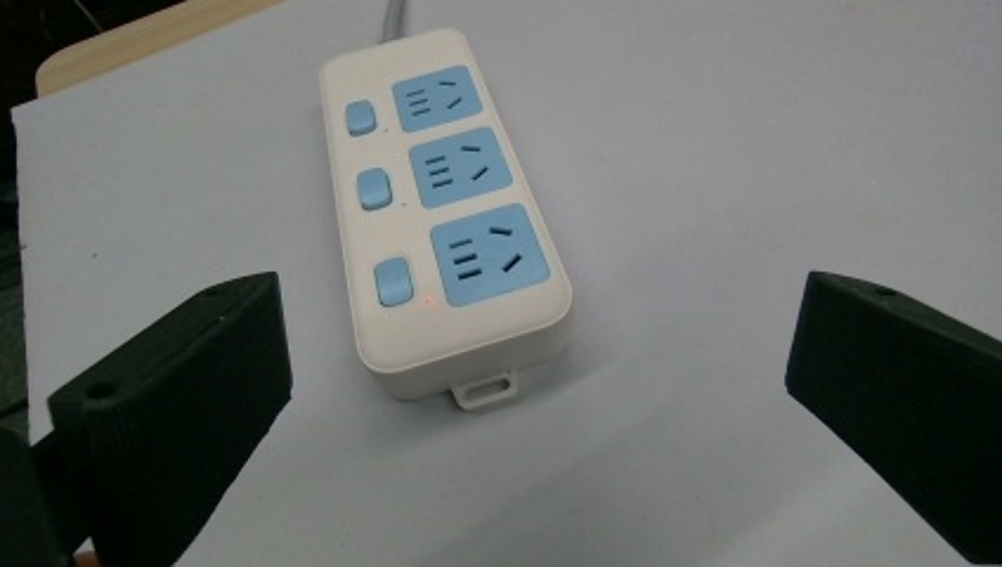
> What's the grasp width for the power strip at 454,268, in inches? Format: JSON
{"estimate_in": 2.7}
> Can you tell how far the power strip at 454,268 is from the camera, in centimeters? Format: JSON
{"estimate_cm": 16.9}
